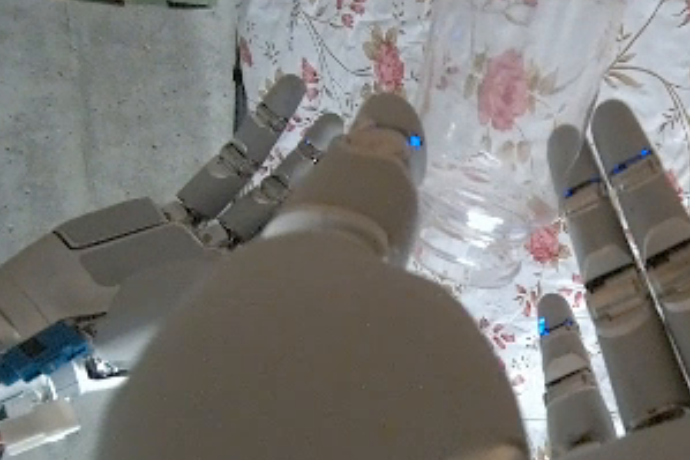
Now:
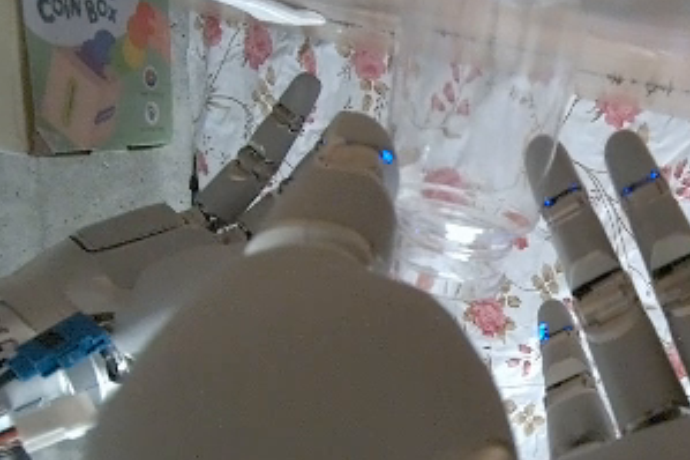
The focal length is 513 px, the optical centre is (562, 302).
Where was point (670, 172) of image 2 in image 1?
out of view
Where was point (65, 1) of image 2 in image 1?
out of view
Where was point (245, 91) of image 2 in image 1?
out of view
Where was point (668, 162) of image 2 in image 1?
out of view
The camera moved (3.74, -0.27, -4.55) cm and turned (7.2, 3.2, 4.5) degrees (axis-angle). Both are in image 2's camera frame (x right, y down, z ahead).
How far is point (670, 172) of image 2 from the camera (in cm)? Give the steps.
Same point in image 1: out of view, so can't triangulate
Depth ≈ 60.2 cm
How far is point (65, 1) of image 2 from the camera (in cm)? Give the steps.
Same point in image 1: out of view, so can't triangulate
Depth ≈ 23.0 cm
